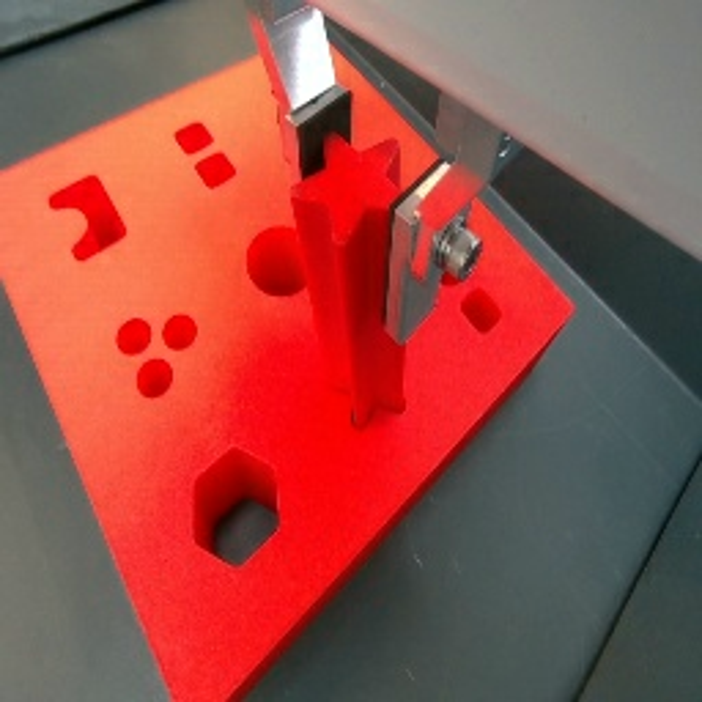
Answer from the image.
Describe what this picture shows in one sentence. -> A metal gripper holds a red star-shaped peg at a thick red board with variously shaped holes, on a dark grey surface.
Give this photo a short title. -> Gripper with star peg and red board
Does the board at (165,442) or the tall red peg at (352,305) sit farther from the camera? Tell me briefly. -> The board.
I need to know which is nearer the camera, the point at (250,574) or the point at (160,256). Tell me briefly. -> Pretty sure it's the point at (250,574).
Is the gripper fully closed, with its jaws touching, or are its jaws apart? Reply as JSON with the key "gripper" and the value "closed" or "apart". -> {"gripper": "apart"}
